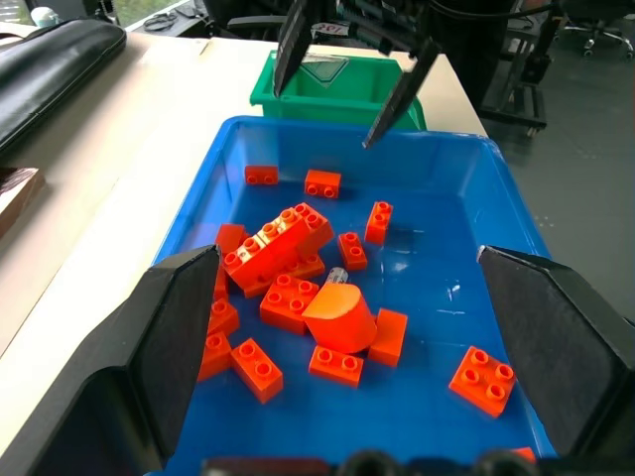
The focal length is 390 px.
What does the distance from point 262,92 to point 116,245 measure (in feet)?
0.554

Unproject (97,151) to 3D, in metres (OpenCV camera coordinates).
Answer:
(-0.215, -0.091, 0.379)

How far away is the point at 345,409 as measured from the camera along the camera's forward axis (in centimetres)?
21.0

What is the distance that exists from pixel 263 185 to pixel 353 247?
0.112 metres

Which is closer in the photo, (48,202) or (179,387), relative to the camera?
(179,387)

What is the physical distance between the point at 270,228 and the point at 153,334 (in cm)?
18.8

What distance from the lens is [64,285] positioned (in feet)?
0.878

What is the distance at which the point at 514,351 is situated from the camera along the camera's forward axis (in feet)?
0.282

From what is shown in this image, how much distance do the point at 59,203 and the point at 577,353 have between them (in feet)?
1.215

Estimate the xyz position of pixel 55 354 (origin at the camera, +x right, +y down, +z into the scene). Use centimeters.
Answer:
(-15.6, 6.6, 23.1)

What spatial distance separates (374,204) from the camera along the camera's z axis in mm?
302

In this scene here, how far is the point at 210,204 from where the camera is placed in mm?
269

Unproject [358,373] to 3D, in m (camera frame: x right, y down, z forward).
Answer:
(0.023, 0.071, 0.216)

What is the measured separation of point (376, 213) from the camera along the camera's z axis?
0.297 m

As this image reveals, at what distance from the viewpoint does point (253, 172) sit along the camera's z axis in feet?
1.118

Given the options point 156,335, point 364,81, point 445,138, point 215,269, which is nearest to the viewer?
point 156,335

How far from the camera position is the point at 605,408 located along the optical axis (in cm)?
6.1

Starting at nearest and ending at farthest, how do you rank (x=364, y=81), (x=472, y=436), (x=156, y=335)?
(x=156, y=335), (x=472, y=436), (x=364, y=81)

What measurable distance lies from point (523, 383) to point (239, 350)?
6.13 inches

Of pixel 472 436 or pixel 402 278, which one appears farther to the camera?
pixel 402 278

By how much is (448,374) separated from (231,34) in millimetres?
1099

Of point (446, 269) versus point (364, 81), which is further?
point (364, 81)

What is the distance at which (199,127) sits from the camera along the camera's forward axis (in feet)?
1.378
